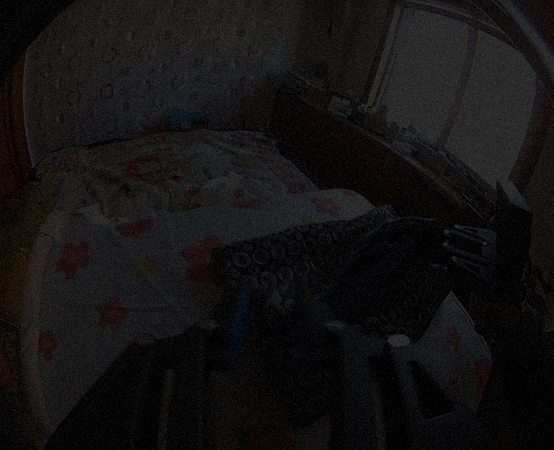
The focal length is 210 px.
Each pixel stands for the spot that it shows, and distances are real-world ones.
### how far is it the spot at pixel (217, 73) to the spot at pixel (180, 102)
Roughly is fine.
40 centimeters

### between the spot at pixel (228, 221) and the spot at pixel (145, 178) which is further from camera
the spot at pixel (145, 178)

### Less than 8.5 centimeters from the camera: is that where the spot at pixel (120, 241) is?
no

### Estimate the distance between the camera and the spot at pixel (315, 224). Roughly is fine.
25 centimeters

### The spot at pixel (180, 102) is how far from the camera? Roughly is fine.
144 centimeters

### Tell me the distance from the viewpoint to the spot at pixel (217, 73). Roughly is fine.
139 centimeters

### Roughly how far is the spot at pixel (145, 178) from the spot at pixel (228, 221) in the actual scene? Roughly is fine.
66 centimeters

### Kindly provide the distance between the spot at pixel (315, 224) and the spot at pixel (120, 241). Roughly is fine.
23 centimeters

